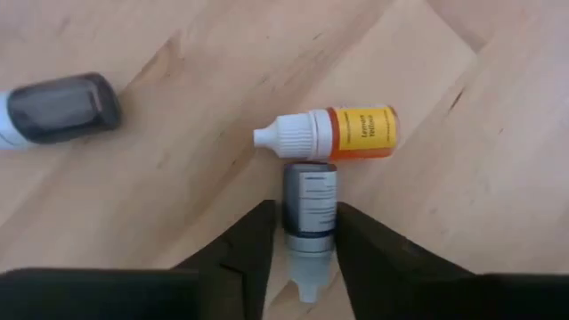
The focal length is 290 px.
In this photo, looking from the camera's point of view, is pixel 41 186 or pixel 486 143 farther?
pixel 486 143

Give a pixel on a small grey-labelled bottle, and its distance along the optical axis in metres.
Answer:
(310,209), 0.091 metres

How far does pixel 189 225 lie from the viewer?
9.9 cm

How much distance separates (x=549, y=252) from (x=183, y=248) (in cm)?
14.8

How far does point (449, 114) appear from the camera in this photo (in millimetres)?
111

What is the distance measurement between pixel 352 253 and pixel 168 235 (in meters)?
0.06

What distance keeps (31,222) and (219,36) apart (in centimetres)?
8.7

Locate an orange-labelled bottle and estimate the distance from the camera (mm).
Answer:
(342, 134), 88 mm

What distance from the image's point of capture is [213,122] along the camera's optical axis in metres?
0.10

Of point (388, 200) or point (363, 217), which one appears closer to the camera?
point (363, 217)

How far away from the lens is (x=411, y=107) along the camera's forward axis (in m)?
0.11

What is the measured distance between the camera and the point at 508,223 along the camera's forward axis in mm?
117

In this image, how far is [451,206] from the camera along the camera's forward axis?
0.11m

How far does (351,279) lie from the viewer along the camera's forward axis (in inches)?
3.39

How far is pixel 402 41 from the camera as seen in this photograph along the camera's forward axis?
0.11 meters

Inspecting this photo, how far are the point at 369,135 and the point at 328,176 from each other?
0.02 metres

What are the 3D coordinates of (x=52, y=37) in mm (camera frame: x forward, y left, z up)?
(91, 74, 39)

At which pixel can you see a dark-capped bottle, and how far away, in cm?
(57, 107), 8.0 cm

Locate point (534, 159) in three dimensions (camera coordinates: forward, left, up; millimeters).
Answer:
(118, -102, 0)
